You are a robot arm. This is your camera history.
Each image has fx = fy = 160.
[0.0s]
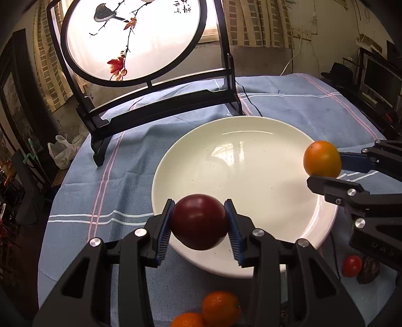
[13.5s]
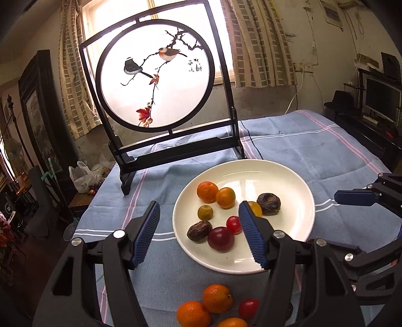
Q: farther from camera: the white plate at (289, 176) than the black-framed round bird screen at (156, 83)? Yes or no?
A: no
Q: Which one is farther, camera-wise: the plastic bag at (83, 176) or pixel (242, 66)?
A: plastic bag at (83, 176)
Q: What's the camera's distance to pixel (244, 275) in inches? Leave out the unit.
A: 6.9
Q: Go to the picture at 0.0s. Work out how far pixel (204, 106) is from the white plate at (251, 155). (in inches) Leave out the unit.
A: 6.4
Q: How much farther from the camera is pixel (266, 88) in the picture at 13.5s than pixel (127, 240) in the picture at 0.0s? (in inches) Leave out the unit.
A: 34.2
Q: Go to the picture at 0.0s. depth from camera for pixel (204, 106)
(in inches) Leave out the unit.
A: 12.9
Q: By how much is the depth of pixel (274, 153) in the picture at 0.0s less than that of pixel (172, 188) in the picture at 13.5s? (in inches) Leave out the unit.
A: 5.6
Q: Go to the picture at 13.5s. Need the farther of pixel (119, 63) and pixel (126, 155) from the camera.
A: pixel (126, 155)
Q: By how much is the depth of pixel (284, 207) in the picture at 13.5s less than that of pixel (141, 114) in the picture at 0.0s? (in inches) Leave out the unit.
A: 3.2
